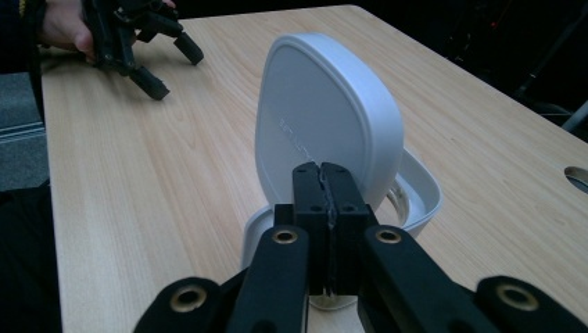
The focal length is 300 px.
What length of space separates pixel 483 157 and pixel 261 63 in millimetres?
323

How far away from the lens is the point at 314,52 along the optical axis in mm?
103

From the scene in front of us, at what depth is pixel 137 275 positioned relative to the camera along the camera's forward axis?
8.49 inches

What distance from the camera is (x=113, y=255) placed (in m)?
0.22

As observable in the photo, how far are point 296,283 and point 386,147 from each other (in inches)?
2.06

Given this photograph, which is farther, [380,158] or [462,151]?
[462,151]

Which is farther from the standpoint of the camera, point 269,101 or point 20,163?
point 20,163

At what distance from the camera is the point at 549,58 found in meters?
1.64

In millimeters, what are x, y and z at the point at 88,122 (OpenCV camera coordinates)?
(-217, -46, 316)

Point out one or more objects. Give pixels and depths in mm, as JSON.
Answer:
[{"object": "raised white rounded plastic lid", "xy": [326, 118], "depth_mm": 107}]

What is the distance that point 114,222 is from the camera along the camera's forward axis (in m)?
0.24

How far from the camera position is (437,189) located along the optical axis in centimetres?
16.8

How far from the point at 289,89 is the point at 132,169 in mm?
213

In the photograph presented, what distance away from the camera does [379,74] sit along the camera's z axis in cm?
47.2

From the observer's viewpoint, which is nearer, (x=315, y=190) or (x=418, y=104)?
(x=315, y=190)

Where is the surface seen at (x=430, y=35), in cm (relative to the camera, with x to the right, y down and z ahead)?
(75.0, -71.6, 164.0)

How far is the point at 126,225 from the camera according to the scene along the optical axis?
0.24 meters

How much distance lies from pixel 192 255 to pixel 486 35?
2.16 metres
